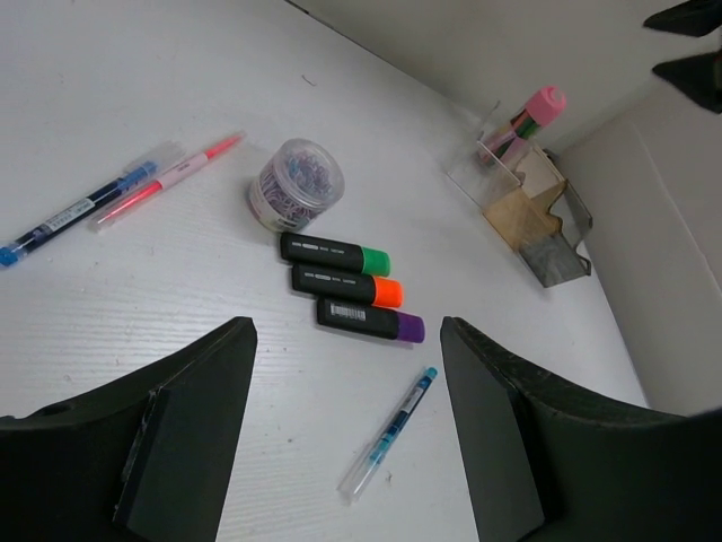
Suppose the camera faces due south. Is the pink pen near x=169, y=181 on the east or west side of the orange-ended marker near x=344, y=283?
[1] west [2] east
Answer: 2
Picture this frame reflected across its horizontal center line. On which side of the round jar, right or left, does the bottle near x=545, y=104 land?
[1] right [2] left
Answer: 1
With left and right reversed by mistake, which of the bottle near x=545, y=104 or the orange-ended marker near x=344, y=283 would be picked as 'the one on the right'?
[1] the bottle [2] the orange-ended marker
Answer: 2
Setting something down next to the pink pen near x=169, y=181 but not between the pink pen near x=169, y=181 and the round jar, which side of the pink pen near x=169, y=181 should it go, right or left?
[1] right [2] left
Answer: 2
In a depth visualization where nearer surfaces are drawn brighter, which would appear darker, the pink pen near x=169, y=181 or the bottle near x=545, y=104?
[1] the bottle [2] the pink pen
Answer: 1
